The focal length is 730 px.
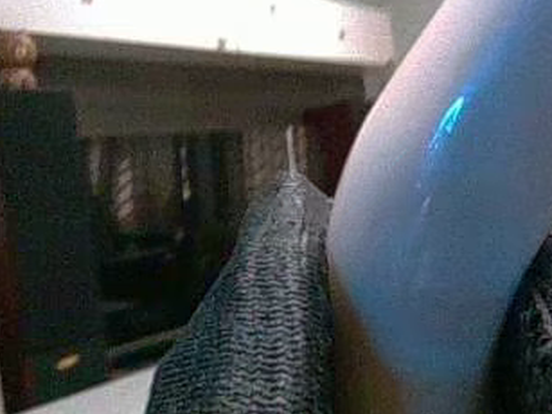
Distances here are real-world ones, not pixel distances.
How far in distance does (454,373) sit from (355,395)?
11mm

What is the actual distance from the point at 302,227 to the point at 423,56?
23 mm

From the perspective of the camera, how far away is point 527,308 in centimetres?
6.9

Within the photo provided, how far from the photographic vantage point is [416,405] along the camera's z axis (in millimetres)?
75

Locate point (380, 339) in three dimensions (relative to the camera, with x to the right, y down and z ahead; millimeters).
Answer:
(11, 13, 74)

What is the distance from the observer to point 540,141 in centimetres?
6.6

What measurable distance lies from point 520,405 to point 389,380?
0.015 meters

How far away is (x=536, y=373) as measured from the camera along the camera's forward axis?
0.207ft

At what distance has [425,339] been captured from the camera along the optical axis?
0.072 metres

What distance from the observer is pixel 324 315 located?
0.072 m

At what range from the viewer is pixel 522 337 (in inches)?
2.65

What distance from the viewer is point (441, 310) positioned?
70 millimetres

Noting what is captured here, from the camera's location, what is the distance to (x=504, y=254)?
68mm

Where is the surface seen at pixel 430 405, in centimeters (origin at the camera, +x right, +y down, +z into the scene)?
(1.6, 2.0, 7.5)

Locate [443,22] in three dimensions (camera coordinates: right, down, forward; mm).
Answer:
(17, -19, 72)
